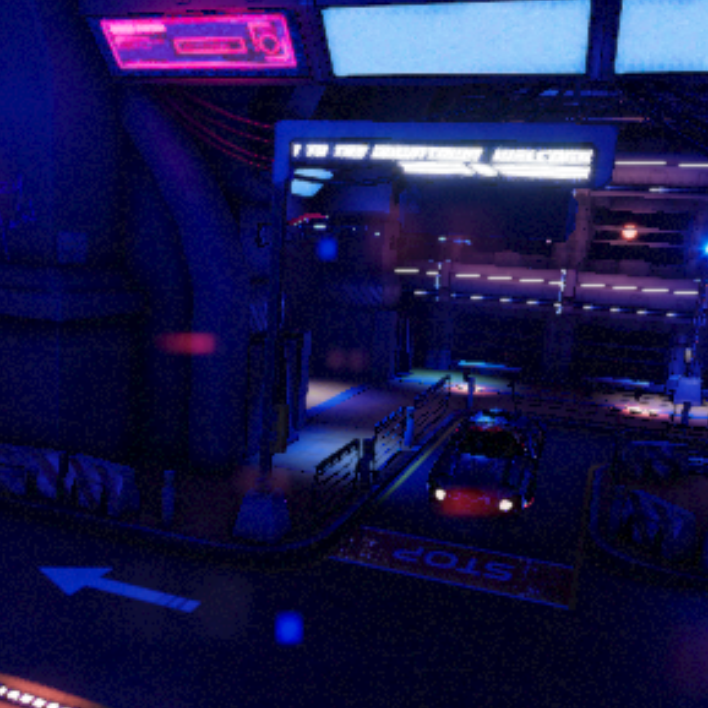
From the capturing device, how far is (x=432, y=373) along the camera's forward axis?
3393cm

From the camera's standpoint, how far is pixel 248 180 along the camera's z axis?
748 inches

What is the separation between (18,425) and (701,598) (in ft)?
44.5

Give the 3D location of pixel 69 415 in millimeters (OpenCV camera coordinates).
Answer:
(-6006, 1332, 16096)

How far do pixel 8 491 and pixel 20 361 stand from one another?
105 inches

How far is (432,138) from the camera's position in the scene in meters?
12.5

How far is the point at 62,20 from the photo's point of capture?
610 inches

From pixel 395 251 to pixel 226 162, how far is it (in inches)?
599

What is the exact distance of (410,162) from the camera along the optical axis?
12661mm

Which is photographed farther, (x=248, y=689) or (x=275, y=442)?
(x=275, y=442)

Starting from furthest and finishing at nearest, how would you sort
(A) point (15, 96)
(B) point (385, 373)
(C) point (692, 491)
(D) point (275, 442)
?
(B) point (385, 373) > (C) point (692, 491) > (A) point (15, 96) > (D) point (275, 442)

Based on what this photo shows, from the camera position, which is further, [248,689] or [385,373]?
[385,373]

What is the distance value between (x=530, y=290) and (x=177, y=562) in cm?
2310

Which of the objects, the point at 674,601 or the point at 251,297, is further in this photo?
the point at 251,297

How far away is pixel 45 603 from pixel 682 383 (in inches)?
1038

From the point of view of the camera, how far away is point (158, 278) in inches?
707

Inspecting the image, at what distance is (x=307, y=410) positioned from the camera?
2482 centimetres

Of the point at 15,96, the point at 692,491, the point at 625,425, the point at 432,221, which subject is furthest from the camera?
the point at 625,425

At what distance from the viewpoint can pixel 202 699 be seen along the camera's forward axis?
9.23 meters

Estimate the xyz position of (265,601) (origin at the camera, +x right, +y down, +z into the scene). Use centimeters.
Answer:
(-141, 391, 1197)

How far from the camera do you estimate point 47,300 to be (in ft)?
49.7

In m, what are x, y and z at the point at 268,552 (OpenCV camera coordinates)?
(-1.54, 3.53, 13.49)

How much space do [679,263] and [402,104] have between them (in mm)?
12673
